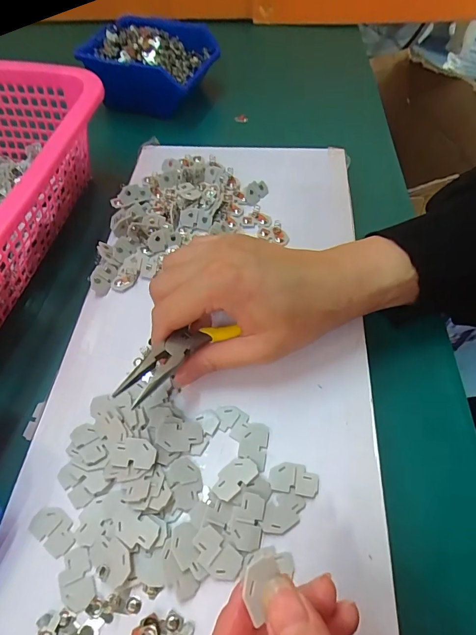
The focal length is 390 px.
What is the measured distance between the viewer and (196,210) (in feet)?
1.091

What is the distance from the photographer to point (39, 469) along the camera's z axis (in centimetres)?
22.8

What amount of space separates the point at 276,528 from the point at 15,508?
14.4cm

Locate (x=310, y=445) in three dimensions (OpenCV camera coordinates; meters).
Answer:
(0.043, 0.076, 0.233)

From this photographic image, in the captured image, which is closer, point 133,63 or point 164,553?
point 164,553

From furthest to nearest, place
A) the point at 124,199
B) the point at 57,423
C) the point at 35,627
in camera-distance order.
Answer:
1. the point at 124,199
2. the point at 57,423
3. the point at 35,627

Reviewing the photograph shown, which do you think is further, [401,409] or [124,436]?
[401,409]

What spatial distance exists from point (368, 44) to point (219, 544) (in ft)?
4.439

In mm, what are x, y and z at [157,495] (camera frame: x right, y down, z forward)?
(-43, 95, 211)

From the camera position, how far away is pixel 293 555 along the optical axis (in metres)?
0.201

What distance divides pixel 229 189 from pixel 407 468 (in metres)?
0.264

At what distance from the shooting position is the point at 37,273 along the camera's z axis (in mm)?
337

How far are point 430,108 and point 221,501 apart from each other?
3.234 feet

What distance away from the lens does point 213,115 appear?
0.555 m

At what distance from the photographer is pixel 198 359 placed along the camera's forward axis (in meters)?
0.239

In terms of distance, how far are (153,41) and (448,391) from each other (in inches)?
17.95

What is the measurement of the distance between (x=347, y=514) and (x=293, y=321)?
0.107m

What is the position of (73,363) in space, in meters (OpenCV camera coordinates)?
(-0.112, 0.031, 0.268)

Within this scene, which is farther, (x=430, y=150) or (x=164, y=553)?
(x=430, y=150)

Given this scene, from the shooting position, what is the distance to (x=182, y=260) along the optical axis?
0.815 feet

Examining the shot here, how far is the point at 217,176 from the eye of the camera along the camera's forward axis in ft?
1.193

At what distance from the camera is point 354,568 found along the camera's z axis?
19.7 centimetres

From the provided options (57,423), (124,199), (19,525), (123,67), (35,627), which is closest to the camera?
(35,627)
